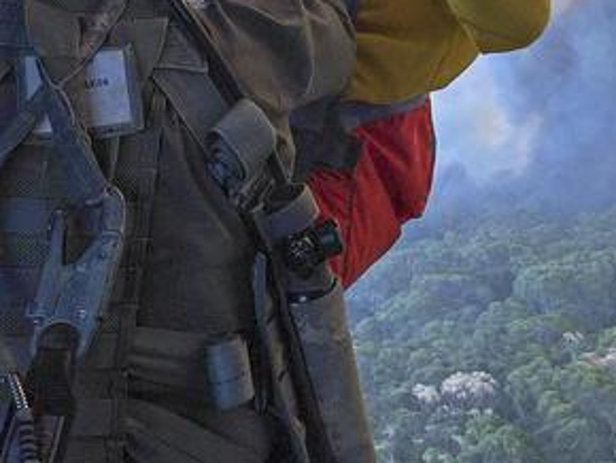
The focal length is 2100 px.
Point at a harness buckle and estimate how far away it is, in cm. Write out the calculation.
Pixel: (79, 277)
Opposite edges: (35, 353), (117, 190)
Apparent size = sqrt((117 - 35)**2 + (353 - 190)**2) = 182 px
Real size ~ 17.2 cm
Distance = focal length * real size / apparent size = 2100 * 17.2 / 182 = 198.5 cm
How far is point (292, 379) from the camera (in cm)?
217.6
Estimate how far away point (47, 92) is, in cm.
198.4
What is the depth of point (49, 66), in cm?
200.3
